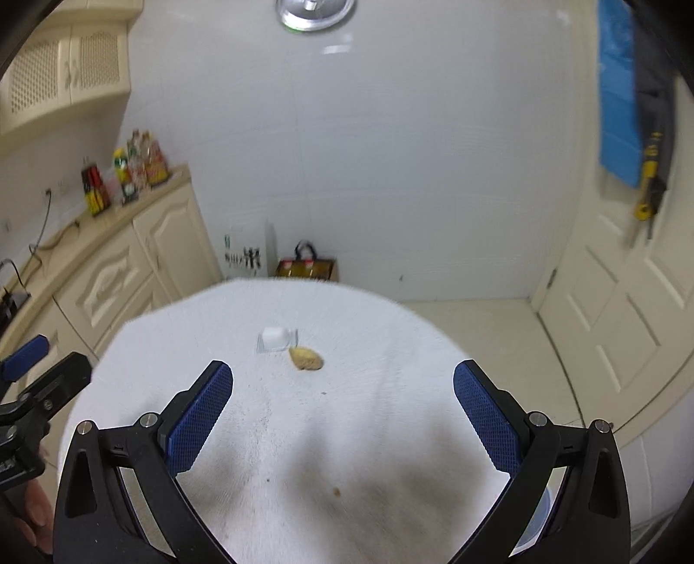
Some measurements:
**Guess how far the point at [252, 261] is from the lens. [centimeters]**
Looks like 109.0 cm.

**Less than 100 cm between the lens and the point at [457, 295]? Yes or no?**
no

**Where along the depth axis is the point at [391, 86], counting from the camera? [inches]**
28.6 in or so.

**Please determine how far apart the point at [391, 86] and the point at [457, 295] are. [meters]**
About 1.018 m.

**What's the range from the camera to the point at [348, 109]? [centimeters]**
Looks like 79.5 cm.

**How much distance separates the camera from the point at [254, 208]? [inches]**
Looks like 42.0 in.

